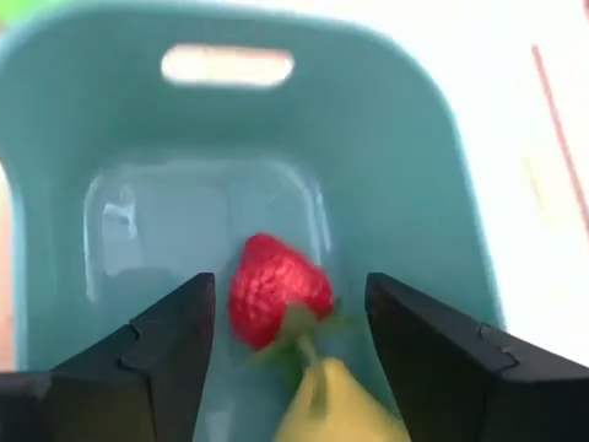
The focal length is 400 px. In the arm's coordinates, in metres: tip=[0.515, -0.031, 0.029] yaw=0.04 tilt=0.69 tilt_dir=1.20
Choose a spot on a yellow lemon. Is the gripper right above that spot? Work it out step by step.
Yellow lemon: at (336, 402)
Spot straight below the gripper: (295, 293)
Error right in the image ≈ 0.007 m
Error up in the image ≈ -0.027 m
Image right, in the arm's axes = (cos(yaw), sin(yaw)) = (cos(0.04), sin(0.04)) = (0.999, 0.040)
Image up, in the arm's axes = (-sin(yaw), cos(yaw)) = (-0.040, 0.999)
Move = error right · image right + error up · image up = 0.007 · (0.999, 0.040) + (-0.027) · (-0.040, 0.999) = (0.008, -0.027) m
New position = tip + move = (0.515, -0.031) + (0.008, -0.027) = (0.523, -0.058) m
Distance to move = √(0.008² + (-0.027)²) = 0.028 m
Lined up (within 0.02 m)? 0.028 ≥ 0.02, so no
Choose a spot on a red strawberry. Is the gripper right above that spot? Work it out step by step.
Red strawberry: at (277, 292)
Spot straight below the gripper: (295, 293)
Error right in the image ≈ -0.005 m
Error up in the image ≈ 0.000 m
Image right, in the arm's axes = (cos(yaw), sin(yaw)) = (cos(0.04), sin(0.04)) = (0.999, 0.040)
Image up, in the arm's axes = (-sin(yaw), cos(yaw)) = (-0.040, 0.999)
Move = error right · image right + error up · image up = -0.005 · (0.999, 0.040) + 0.000 · (-0.040, 0.999) = (-0.005, 0.000) m
New position = tip + move = (0.515, -0.031) + (-0.005, 0.000) = (0.510, -0.031) m
Distance to move = √((-0.005)² + 0.000²) = 0.005 m
Lined up (within 0.02 m)? 0.005 < 0.02, so yes
